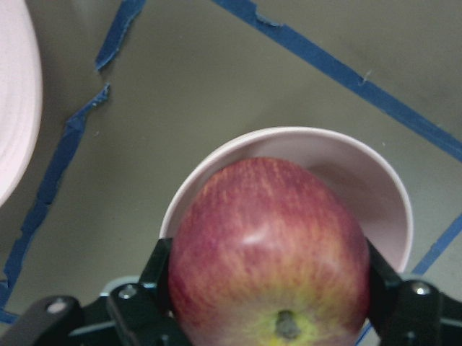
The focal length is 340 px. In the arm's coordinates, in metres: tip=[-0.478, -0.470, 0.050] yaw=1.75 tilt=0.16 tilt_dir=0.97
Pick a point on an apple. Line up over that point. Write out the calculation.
Apple: pixel (268, 267)
Spot straight below the gripper: (261, 253)
Gap right in the image ≈ -0.004 m
Gap up in the image ≈ 0.023 m, after correcting for the viewing angle (in raw pixels, the point is below the landing spot)
Image right, in the arm's axes = (cos(yaw), sin(yaw)) = (cos(1.75), sin(1.75)) = (-0.178, 0.984)
Image up, in the arm's axes = (-sin(yaw), cos(yaw)) = (-0.984, -0.178)
Move = gap right × image right + gap up × image up = -0.004 × (-0.178, 0.984) + 0.023 × (-0.984, -0.178) = (-0.022, -0.008) m
Goal = tip + move = (-0.478, -0.470) + (-0.022, -0.008) = (-0.500, -0.478) m
Distance to move = √((-0.022)² + (-0.008)²) = 0.023 m
Lined up to begin with (within 0.02 m)? 0.023 ≥ 0.02, so no
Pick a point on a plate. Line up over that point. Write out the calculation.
Plate: pixel (22, 90)
Spot straight below the gripper: (261, 253)
Gap right in the image ≈ -0.107 m
Gap up in the image ≈ 0.075 m
Image right, in the arm's axes = (cos(yaw), sin(yaw)) = (cos(1.75), sin(1.75)) = (-0.178, 0.984)
Image up, in the arm's axes = (-sin(yaw), cos(yaw)) = (-0.984, -0.178)
Move = gap right × image right + gap up × image up = -0.107 × (-0.178, 0.984) + 0.075 × (-0.984, -0.178) = (-0.055, -0.119) m
Goal = tip + move = (-0.478, -0.470) + (-0.055, -0.119) = (-0.533, -0.589) m
Distance to move = √((-0.055)² + (-0.119)²) = 0.131 m
Lined up to begin with (within 0.02 m)? 0.131 ≥ 0.02, so no
